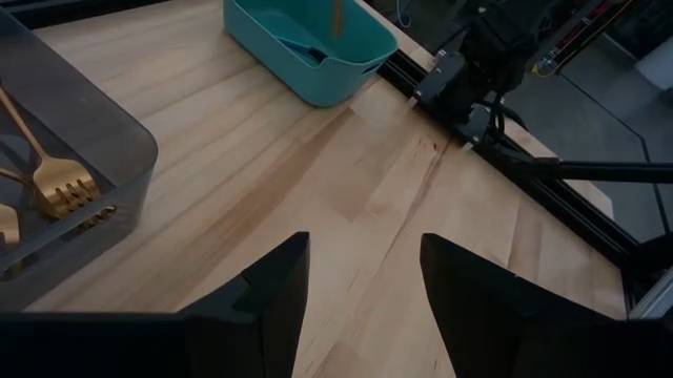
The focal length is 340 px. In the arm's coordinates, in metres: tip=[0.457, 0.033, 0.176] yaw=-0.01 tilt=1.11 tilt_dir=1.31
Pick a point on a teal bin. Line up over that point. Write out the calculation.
Teal bin: pixel (323, 64)
Spot straight below the gripper: (238, 371)
Gap right in the picture ≈ 0.016 m
Gap up in the picture ≈ 0.282 m
Picture right, in the arm's axes = (cos(yaw), sin(yaw)) = (cos(-0.01), sin(-0.01)) = (1.000, -0.010)
Picture up, in the arm's axes = (-sin(yaw), cos(yaw)) = (0.010, 1.000)
Move = gap right × picture right + gap up × picture up = 0.016 × (1.000, -0.010) + 0.282 × (0.010, 1.000) = (0.019, 0.282) m
Goal = tip + move = (0.457, 0.033) + (0.019, 0.282) = (0.476, 0.315) m
Length of the move = √(0.019² + 0.282²) = 0.283 m
Already lined up (within 0.02 m)? 0.283 ≥ 0.02, so no
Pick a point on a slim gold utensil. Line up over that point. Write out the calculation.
Slim gold utensil: pixel (64, 183)
Spot straight below the gripper: (238, 371)
Gap right in the picture ≈ -0.138 m
Gap up in the picture ≈ 0.087 m
Picture right, in the arm's axes = (cos(yaw), sin(yaw)) = (cos(-0.01), sin(-0.01)) = (1.000, -0.010)
Picture up, in the arm's axes = (-sin(yaw), cos(yaw)) = (0.010, 1.000)
Move = gap right × picture right + gap up × picture up = -0.138 × (1.000, -0.010) + 0.087 × (0.010, 1.000) = (-0.137, 0.088) m
Goal = tip + move = (0.457, 0.033) + (-0.137, 0.088) = (0.320, 0.121) m
Length of the move = √((-0.137)² + 0.088²) = 0.163 m
Already lined up (within 0.02 m)? 0.163 ≥ 0.02, so no
